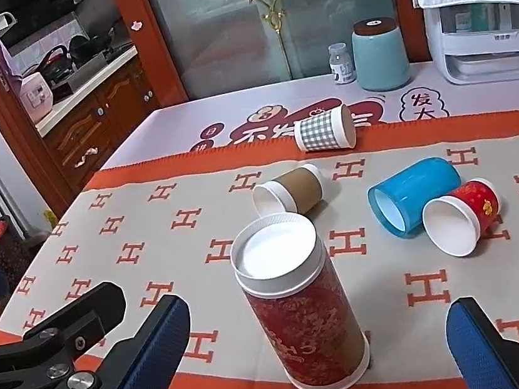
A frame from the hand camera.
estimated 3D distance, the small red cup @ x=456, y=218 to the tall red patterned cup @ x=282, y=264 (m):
0.240
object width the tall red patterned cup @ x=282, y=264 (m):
0.068
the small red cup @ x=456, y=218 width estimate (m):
0.063
